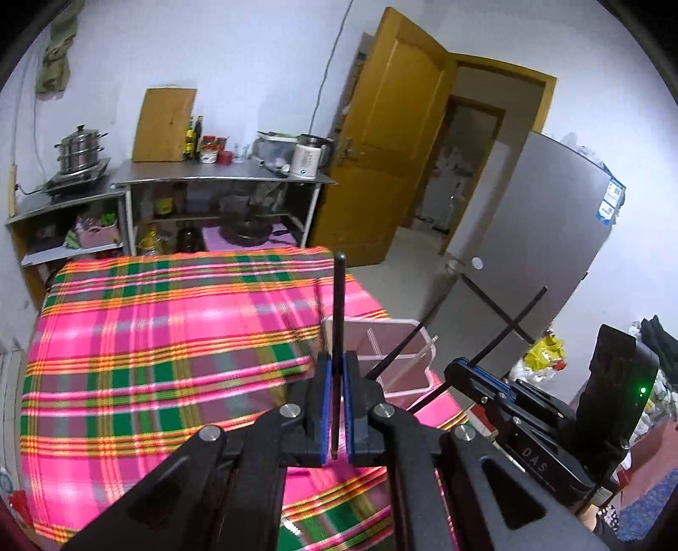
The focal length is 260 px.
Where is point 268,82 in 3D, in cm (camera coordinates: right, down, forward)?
(-39.6, -123.7, 114.5)

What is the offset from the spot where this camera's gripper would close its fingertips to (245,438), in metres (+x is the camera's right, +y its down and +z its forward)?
(-0.027, 0.010, -0.064)

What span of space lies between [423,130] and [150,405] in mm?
2032

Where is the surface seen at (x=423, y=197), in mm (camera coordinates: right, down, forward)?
(1193, -1266, 3231)

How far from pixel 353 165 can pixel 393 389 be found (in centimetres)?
144.2

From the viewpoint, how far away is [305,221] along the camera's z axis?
149.7cm

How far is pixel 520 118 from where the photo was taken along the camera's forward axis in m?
1.713

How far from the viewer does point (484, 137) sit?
94.02 inches

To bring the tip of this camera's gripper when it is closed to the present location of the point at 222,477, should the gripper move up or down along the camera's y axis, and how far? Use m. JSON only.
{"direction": "down", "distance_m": 0.018}

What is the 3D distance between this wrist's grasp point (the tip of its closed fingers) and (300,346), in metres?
0.319

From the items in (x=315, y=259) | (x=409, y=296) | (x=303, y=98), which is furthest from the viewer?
(x=409, y=296)

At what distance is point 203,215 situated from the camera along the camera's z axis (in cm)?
134.1

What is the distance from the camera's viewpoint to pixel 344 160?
1409 millimetres

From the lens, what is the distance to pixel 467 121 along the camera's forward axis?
2.484 metres

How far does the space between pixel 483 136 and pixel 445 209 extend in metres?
1.380

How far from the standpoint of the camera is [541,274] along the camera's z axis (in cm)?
79.3

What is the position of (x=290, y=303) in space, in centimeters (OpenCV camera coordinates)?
(-8.8, 2.4, 51.9)

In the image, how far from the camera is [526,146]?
73.1cm

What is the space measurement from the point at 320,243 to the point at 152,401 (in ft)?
5.097

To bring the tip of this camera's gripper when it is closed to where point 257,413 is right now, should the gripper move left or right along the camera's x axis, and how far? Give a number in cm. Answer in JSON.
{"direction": "left", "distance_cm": 10.5}

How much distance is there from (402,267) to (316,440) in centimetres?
238.8

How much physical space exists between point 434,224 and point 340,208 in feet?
8.128

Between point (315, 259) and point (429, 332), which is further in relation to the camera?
point (429, 332)

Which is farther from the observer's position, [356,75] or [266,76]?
[356,75]

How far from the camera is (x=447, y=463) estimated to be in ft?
0.196

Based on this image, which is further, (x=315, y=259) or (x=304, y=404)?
(x=315, y=259)

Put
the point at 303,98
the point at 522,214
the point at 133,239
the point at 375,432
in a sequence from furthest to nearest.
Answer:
the point at 303,98
the point at 133,239
the point at 522,214
the point at 375,432
